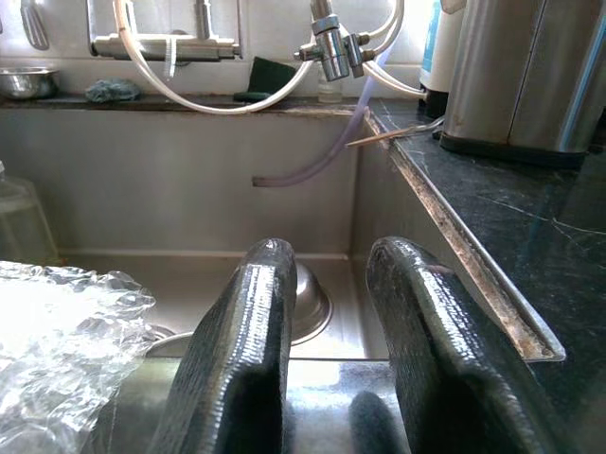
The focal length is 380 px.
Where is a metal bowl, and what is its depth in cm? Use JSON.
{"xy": [20, 82], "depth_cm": 49.1}
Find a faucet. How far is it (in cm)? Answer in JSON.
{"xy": [339, 52], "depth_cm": 34.6}
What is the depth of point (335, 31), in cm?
34.1
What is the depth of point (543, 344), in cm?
12.6
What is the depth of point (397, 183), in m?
0.313
